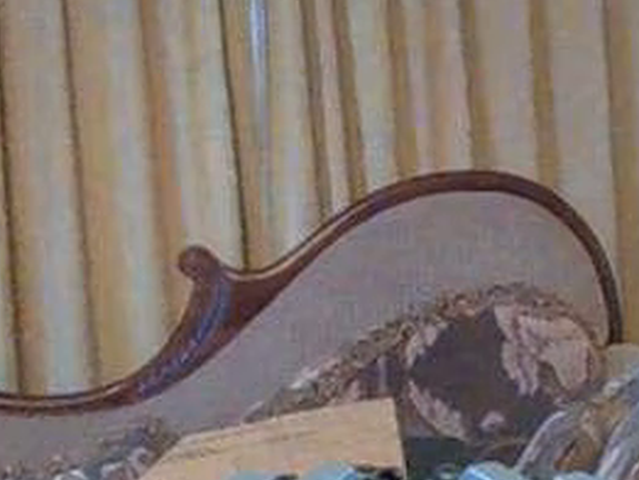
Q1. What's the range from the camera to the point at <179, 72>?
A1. 235 centimetres

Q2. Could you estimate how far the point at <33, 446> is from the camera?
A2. 174 centimetres

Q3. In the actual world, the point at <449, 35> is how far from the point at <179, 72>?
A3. 68 centimetres

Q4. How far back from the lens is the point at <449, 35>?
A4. 240 centimetres

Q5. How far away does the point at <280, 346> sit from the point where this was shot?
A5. 181 centimetres

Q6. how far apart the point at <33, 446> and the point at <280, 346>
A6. 48 centimetres

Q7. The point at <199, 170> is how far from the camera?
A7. 234 centimetres

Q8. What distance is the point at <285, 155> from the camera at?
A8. 234 centimetres

